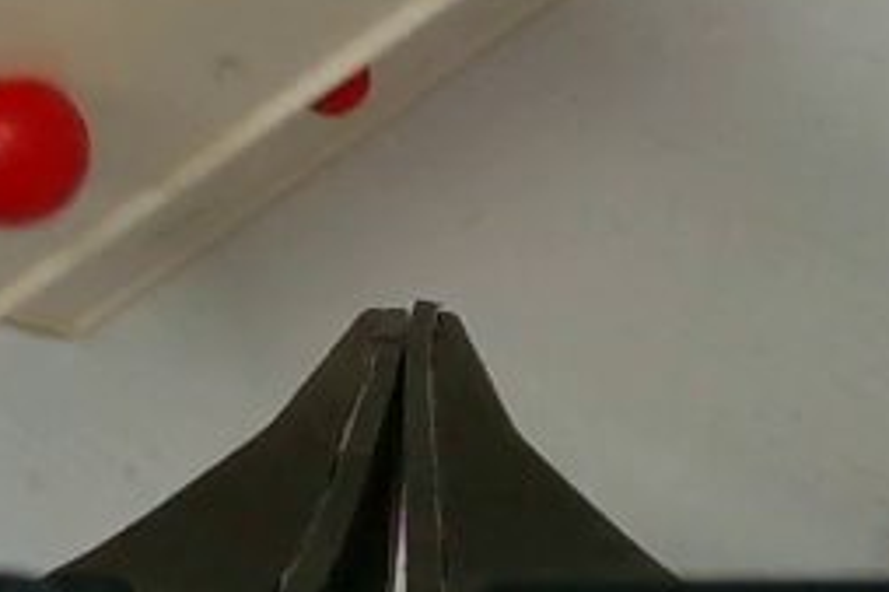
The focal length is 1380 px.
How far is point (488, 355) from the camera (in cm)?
35.0
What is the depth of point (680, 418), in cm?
32.9
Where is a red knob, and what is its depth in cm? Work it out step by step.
Location: (12, 141)
Opposite edges: (8, 78), (8, 225)
Size in pixels = 225 - 78 = 147 px
True size ≈ 1.8 cm
Distance = focal length * true size / size in pixels = 1380 * 1.8 / 147 = 16.9 cm
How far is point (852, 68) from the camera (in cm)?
33.6
